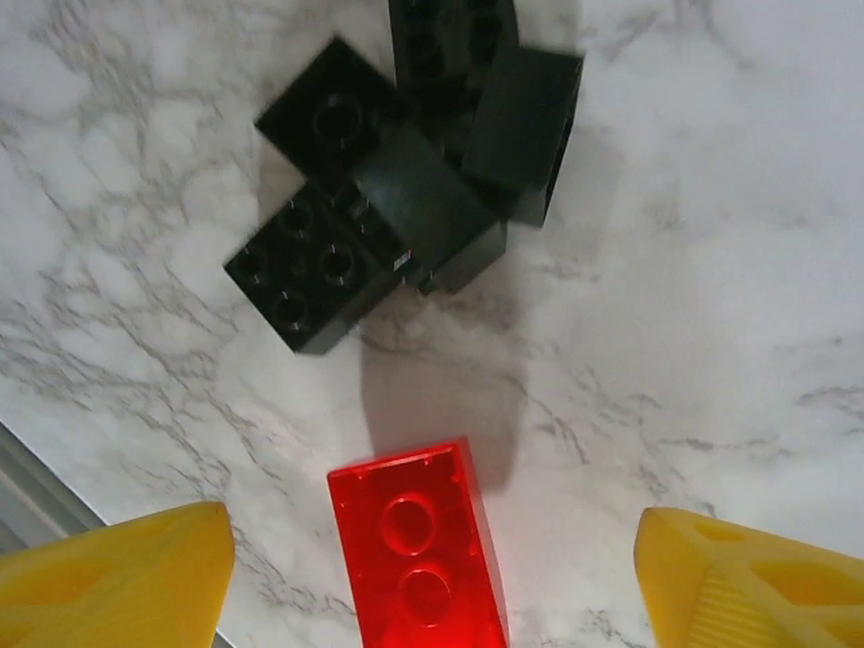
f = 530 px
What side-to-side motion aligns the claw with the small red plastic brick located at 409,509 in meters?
left: 0.006 metres
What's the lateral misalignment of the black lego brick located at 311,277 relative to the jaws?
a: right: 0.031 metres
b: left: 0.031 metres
b: left: 0.031 metres
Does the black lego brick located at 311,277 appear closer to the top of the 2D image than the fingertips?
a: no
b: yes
b: yes
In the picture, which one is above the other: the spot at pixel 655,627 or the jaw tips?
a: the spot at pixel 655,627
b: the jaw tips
b: the jaw tips
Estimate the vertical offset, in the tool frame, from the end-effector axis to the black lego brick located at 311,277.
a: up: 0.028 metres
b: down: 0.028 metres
a: up: 0.028 metres
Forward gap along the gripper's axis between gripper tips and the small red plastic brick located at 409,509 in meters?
0.022 metres
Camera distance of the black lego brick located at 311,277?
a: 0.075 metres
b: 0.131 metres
b: 0.131 metres
